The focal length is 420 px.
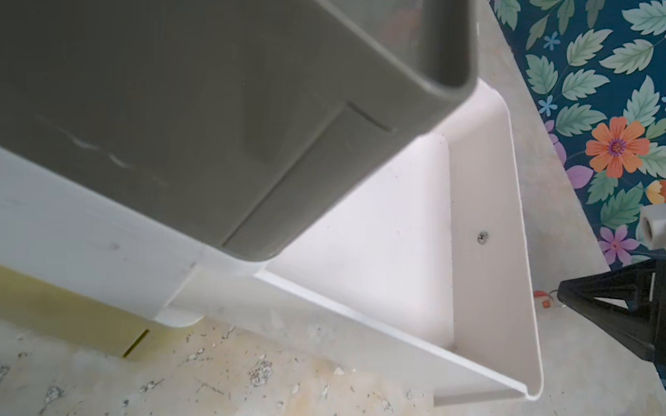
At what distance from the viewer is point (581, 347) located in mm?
465

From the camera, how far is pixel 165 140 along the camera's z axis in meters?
0.080

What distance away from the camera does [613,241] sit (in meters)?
0.642

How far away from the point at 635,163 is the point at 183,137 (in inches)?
28.90

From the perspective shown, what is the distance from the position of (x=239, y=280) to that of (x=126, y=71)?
0.071 meters

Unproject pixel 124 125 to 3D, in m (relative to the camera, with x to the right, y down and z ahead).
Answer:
(-0.037, -0.014, 0.079)

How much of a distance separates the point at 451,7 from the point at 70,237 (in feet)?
0.371

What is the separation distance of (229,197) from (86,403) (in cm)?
17.0

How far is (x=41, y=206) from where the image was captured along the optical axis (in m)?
0.109

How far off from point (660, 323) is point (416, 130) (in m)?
0.323

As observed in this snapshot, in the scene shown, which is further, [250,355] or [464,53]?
[250,355]

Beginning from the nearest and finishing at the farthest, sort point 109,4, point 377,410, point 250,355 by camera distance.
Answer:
point 109,4 → point 250,355 → point 377,410

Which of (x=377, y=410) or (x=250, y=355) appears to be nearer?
(x=250, y=355)

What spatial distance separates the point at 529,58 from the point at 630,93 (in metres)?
0.182

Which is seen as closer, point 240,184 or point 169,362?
point 240,184

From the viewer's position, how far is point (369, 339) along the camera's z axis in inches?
6.50

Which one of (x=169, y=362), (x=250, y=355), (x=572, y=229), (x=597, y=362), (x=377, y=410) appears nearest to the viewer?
(x=169, y=362)

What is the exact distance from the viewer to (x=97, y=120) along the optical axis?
8.0 cm

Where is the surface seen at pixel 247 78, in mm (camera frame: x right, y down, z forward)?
(-13, -19, 66)

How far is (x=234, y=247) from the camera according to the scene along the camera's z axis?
108mm

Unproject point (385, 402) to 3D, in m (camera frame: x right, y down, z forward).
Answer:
(0.038, 0.130, 0.291)

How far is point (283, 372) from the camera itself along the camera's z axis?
0.854 ft

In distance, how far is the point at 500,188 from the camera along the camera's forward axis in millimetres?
277
